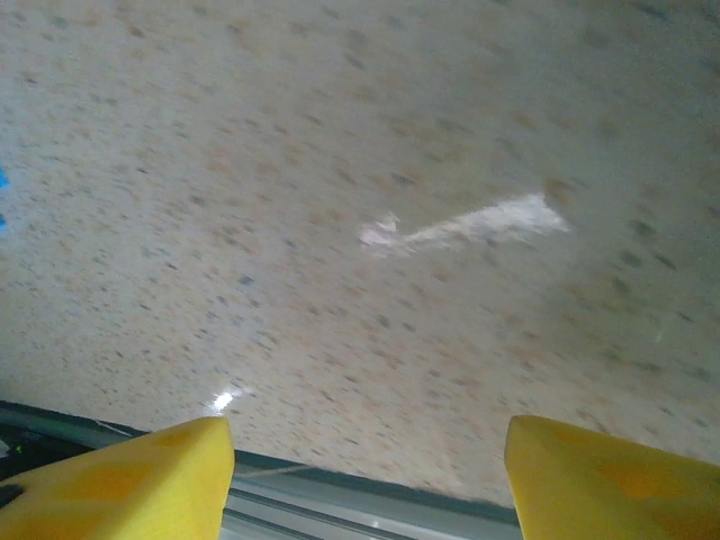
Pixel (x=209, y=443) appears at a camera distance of 3in.
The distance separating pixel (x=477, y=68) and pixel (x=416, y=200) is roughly 1in.
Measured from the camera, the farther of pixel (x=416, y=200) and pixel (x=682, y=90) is pixel (x=416, y=200).
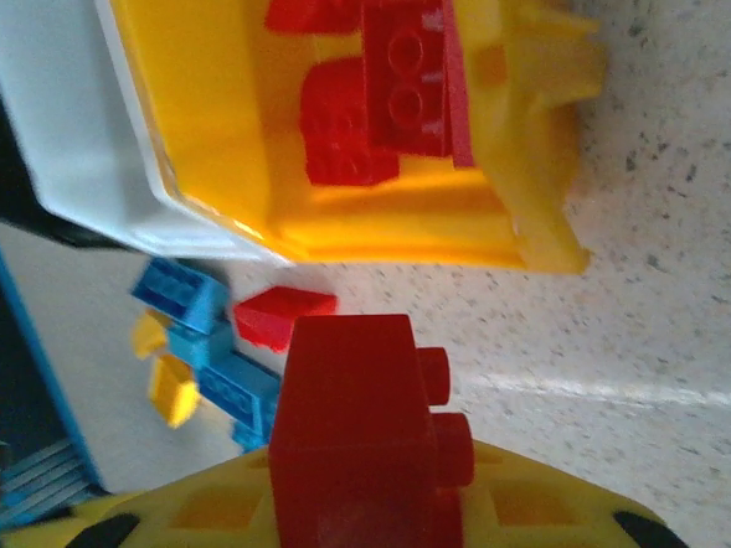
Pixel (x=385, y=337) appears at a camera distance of 3in.
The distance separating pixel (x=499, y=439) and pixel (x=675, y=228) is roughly 5in.
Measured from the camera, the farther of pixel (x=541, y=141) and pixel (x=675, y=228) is pixel (x=675, y=228).
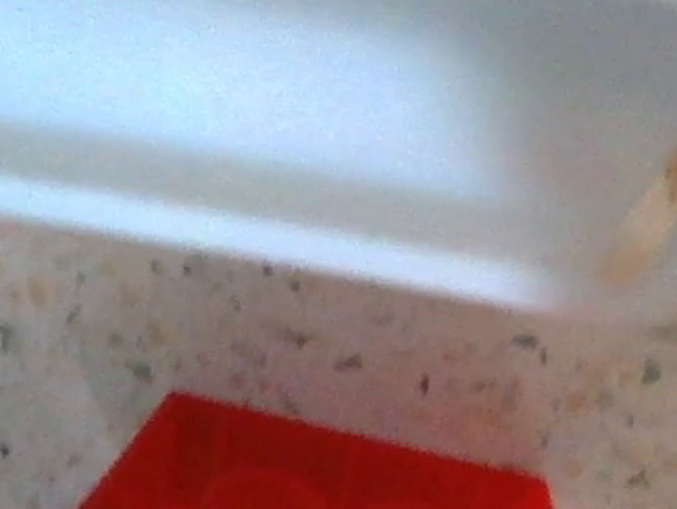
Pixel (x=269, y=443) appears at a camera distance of 4in.
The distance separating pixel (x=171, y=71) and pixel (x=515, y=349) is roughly 2in.
